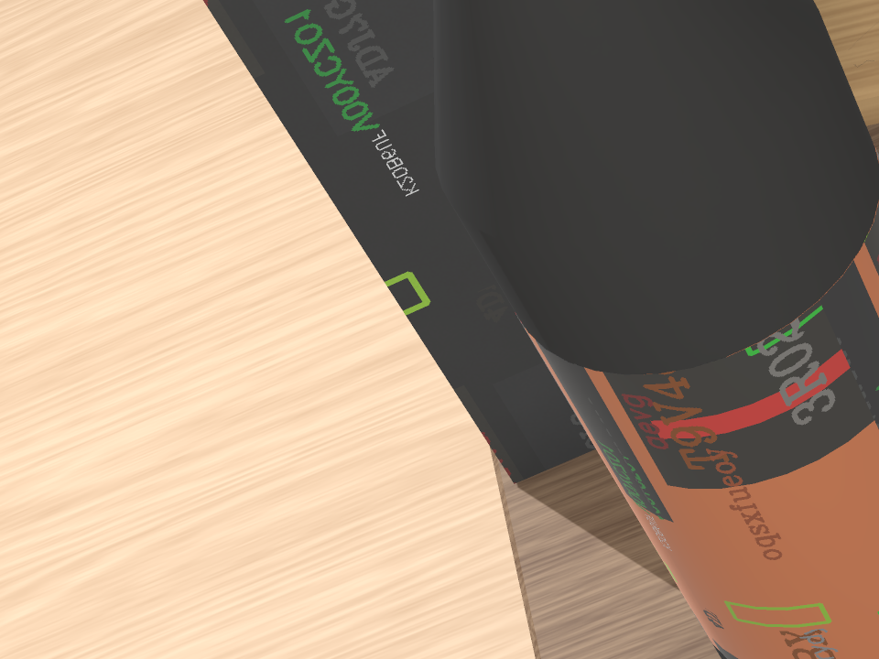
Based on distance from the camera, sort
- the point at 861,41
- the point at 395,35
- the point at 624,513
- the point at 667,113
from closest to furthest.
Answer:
the point at 667,113
the point at 395,35
the point at 624,513
the point at 861,41

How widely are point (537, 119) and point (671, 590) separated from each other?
22.1 cm

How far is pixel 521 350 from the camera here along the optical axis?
61.2 centimetres

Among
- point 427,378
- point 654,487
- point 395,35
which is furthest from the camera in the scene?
point 427,378

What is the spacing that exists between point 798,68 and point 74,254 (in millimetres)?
1609

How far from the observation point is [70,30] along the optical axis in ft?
7.261

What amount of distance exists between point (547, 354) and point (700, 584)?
0.072 m

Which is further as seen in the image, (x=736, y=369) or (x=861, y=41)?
(x=861, y=41)

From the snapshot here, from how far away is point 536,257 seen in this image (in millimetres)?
424

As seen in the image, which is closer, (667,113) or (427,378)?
(667,113)

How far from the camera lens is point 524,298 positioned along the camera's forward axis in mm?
442

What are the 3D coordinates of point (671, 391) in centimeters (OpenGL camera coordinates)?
(4.3, -1.1, -44.2)

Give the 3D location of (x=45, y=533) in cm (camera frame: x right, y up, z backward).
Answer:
(-29.3, -15.1, -177.3)

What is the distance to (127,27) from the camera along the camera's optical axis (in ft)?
7.141

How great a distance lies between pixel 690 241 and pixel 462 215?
1.74 inches

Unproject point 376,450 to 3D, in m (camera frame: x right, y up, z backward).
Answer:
(-0.044, -0.086, -1.685)

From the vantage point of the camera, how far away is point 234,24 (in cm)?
53.1

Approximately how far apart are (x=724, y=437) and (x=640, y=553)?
16.5cm

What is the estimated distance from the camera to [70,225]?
201.3 centimetres

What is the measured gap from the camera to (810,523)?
18.48 inches

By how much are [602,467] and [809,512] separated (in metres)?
0.172

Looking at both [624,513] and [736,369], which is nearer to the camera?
[736,369]

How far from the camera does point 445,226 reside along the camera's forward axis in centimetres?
58.0
